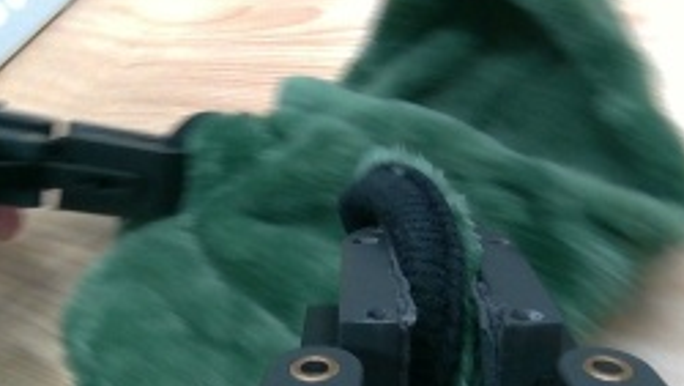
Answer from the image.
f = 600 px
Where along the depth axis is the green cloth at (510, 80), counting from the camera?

The camera's distance to the green cloth at (510, 80) comes out to 17.9 centimeters.

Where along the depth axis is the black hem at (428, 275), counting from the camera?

The camera's distance to the black hem at (428, 275) comes out to 8.8 centimeters.

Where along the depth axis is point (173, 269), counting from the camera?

The camera's distance to point (173, 269) comes out to 16.4 centimeters.

